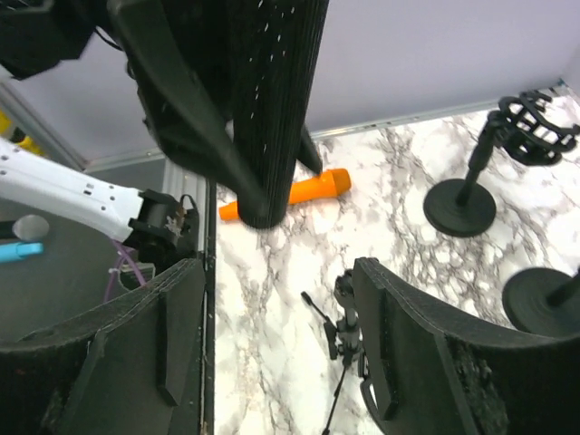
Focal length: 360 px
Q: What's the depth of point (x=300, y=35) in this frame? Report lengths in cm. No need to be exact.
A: 14 cm
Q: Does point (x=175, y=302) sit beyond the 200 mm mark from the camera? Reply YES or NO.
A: NO
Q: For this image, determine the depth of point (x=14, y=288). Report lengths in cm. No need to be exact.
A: 63 cm
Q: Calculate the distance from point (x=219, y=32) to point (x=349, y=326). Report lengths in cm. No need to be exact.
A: 28 cm
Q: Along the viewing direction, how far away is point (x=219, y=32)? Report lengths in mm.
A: 198 mm
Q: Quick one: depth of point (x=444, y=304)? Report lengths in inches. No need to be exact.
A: 4 in
